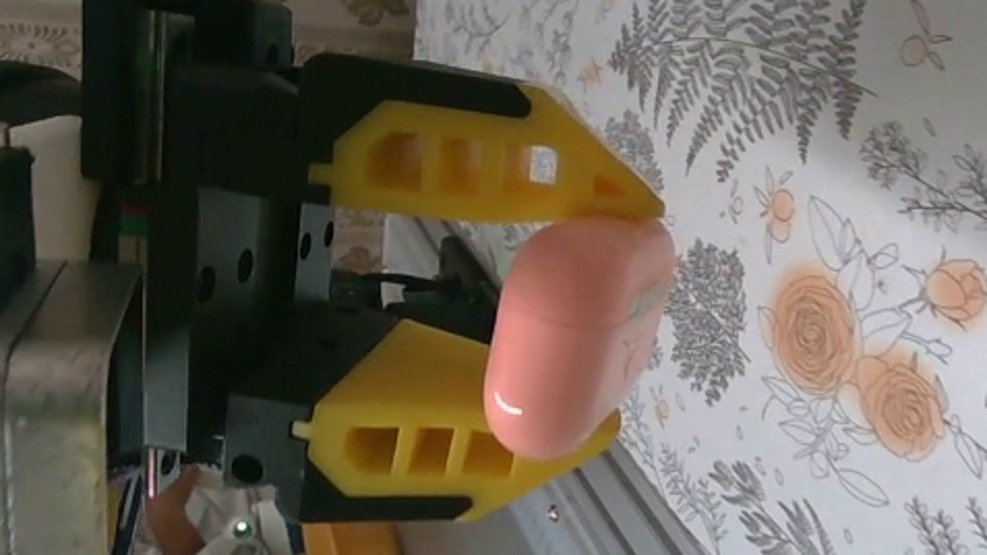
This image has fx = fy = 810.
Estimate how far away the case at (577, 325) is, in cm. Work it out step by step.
Real span ≈ 4.3 cm
Edge pixels: (547, 458), (602, 220)
Apparent span = √((602 - 547)² + (458 - 220)²) = 244 px
Depth = focal length × real span / apparent span = 810 × 4.3 / 244 = 14.3 cm
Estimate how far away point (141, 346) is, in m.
0.14
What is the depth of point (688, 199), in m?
0.32
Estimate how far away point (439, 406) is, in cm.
15.7
